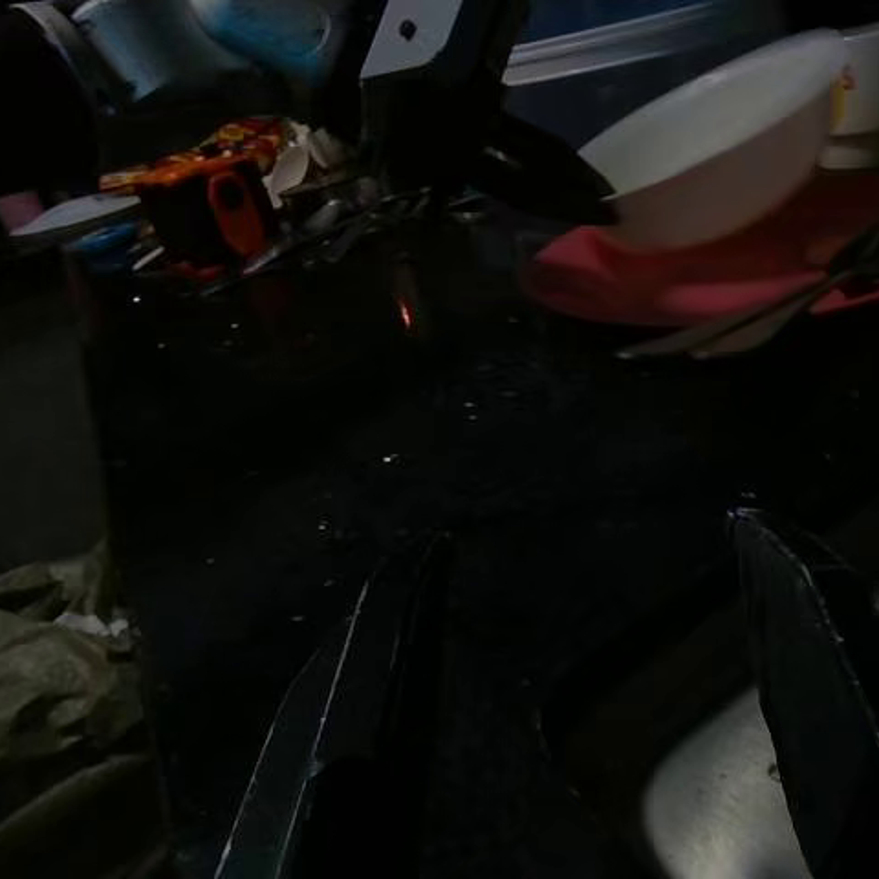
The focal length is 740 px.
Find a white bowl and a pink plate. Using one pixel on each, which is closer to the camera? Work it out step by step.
White bowl: at (753, 145), depth ~ 28.9 cm
Pink plate: at (583, 275), depth ~ 38.3 cm
Depths: 28.9 < 38.3
Closer to the camera: white bowl
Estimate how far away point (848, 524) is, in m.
0.21
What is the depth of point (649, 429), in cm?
25.8
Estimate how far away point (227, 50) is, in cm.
28.3
